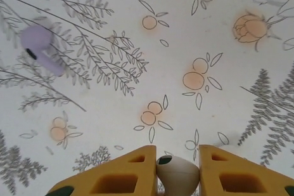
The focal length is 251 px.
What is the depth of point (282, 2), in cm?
13.9
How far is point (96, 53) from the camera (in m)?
0.15
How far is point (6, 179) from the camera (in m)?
0.17
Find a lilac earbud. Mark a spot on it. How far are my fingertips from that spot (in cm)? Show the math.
Where the fingertips would meet: pixel (178, 159), depth ≈ 9.4 cm
Lilac earbud: pixel (42, 46), depth ≈ 14.6 cm
Ahead = object depth − fingertip depth = 14.6 − 9.4 = 5.2 cm
Right of the fingertips ≈ -8.0 cm
Down from the fingertips ≈ -4.7 cm
Total distance = √(ahead² + right² + down²) = √(5.2² + (-8.0)² + (-4.7)²) = 10.6 cm
